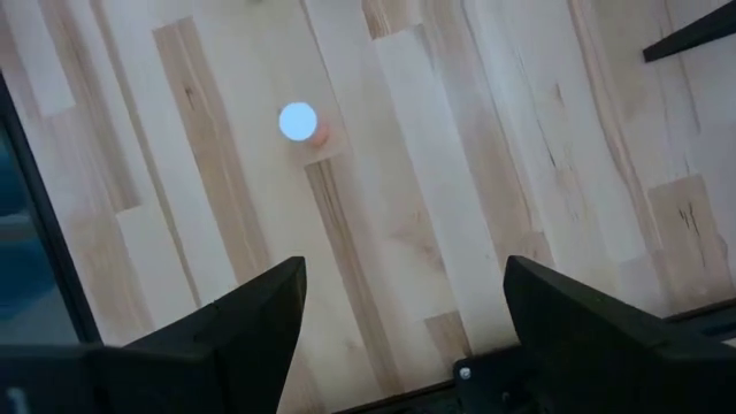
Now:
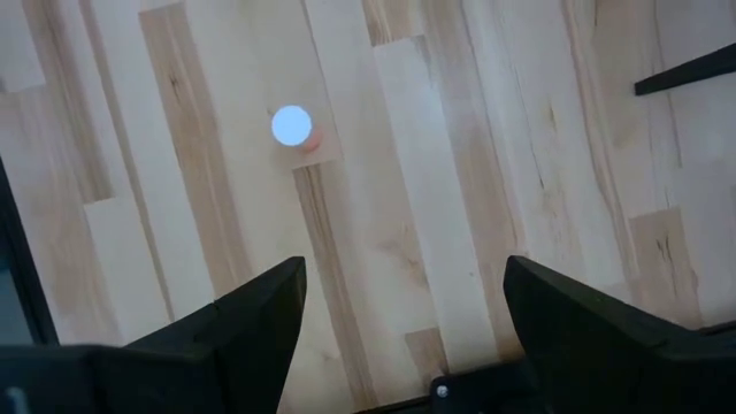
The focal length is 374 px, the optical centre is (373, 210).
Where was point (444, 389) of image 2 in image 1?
[467, 371]
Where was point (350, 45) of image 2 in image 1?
[351, 41]
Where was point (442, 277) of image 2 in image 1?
[458, 261]
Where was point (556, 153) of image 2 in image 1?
[565, 129]
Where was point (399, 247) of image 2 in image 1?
[413, 234]
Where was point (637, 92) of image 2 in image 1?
[646, 59]
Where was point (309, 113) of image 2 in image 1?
[314, 108]
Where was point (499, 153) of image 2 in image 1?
[507, 134]
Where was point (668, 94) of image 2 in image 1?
[680, 58]
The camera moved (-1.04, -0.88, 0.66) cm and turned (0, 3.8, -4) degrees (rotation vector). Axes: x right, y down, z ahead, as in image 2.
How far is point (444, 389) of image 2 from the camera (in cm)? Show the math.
Same point in image 1: (467, 371)
Lens distortion: small
Corrected for the turn = (467, 371) rotated by (0, -3.8, 4) degrees = (430, 374)
Parallax in y = 374 - 389 = -15 px
Pixels from centre = 374 - 210 = 164 px
Depth = (focal length * move down - pixels from centre * move ahead) / parallax = (374 * (-0.88) - 164 * 0.66) / (-15) = (-329.12 - 108.24) / (-15) = -437.36 / (-15) = 29.2 cm
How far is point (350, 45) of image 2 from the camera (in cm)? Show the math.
Same point in image 1: (351, 41)
Lens distortion: small
Corrected for the turn = (351, 41) rotated by (0, -3.8, 4) degrees = (338, 38)
Parallax in x = 338 - 350 = -12 px
Pixels from centre = 338 - 373 = -35 px
Depth = (focal length * move right - pixels from centre * move ahead) / parallax = (374 * (-1.04) - (-35) * 0.66) / (-12) = (-388.96 - (-23.1)) / (-12) = -365.86 / (-12) = 30.5 cm
